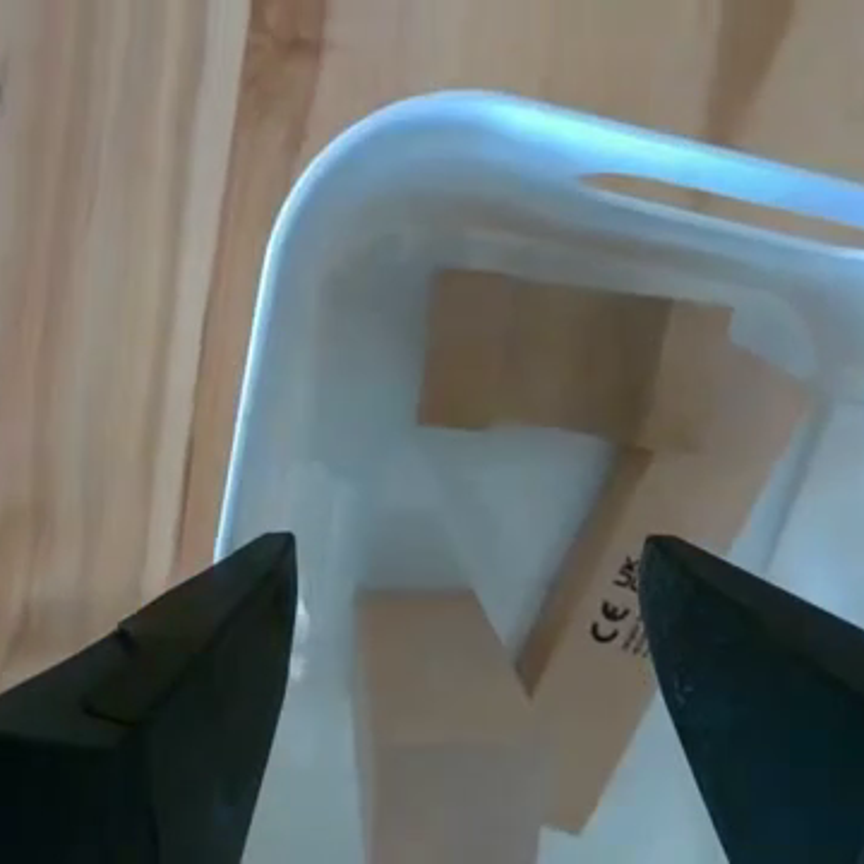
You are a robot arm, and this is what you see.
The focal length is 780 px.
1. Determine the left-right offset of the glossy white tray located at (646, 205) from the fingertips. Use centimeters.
4 cm right
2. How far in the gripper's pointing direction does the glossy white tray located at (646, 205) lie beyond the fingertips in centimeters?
roughly 8 cm
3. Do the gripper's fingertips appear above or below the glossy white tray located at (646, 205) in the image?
below
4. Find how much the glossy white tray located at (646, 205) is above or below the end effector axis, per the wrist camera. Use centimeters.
5 cm up
